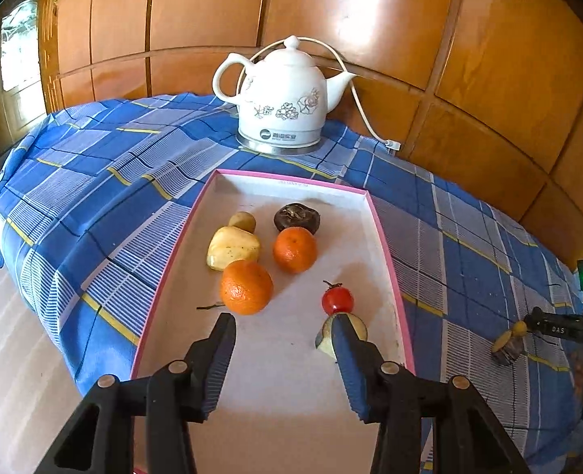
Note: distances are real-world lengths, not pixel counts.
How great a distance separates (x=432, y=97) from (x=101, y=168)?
0.639 meters

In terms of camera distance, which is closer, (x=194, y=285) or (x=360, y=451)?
(x=360, y=451)

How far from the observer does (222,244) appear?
7.90 inches

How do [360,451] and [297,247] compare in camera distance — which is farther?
[297,247]

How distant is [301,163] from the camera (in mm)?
368

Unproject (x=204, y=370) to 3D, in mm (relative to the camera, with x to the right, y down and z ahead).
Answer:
(-29, 44, 70)

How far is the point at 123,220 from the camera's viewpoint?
0.736 feet

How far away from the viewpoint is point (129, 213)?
232 millimetres

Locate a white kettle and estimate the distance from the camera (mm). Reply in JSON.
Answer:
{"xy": [285, 96], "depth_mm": 325}

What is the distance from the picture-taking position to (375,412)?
0.058 metres

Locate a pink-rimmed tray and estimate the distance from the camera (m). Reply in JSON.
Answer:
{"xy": [359, 241], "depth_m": 0.265}

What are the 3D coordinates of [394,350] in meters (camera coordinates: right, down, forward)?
(0.083, 0.088, 0.170)

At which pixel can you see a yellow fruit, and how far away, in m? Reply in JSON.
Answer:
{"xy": [233, 247], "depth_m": 0.202}

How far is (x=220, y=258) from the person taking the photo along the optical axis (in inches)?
7.95

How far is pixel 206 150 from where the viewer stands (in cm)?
36.3

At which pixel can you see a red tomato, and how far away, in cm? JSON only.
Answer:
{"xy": [337, 300], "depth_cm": 18.6}

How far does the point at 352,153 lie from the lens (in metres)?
0.439

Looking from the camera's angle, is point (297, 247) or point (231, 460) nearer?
point (231, 460)

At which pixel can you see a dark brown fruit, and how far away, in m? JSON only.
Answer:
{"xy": [297, 217], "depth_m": 0.242}

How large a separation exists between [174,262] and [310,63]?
1.150 feet

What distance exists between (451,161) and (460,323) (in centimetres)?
40.3

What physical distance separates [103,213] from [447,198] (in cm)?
53.8
